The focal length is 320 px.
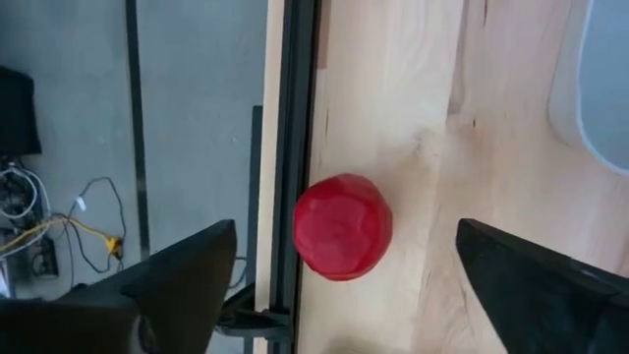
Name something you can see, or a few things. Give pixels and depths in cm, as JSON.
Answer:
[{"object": "red tomato", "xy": [342, 226], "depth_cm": 18.4}]

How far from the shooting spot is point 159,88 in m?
1.439

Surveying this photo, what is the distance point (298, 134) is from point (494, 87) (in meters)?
0.128

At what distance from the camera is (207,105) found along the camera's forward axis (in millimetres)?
1349

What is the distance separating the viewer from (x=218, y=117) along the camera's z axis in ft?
4.381

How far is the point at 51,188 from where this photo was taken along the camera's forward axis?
1911mm

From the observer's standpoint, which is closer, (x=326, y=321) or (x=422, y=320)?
(x=422, y=320)

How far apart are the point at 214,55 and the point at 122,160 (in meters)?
0.775

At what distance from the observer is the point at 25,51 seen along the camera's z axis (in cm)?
181.0

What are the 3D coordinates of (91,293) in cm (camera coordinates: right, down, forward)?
(-4.3, 2.2, 6.0)

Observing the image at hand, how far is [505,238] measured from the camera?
0.285 ft

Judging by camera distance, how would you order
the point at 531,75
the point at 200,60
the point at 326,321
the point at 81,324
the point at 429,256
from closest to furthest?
1. the point at 81,324
2. the point at 531,75
3. the point at 429,256
4. the point at 326,321
5. the point at 200,60

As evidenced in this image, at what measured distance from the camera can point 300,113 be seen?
22.7 cm

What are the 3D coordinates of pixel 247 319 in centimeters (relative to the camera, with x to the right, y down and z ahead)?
(-5.7, 11.2, 25.6)

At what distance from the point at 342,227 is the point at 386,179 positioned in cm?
5.8

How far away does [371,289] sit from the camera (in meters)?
0.240

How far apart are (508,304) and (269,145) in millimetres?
197

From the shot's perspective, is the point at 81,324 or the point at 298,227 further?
the point at 298,227
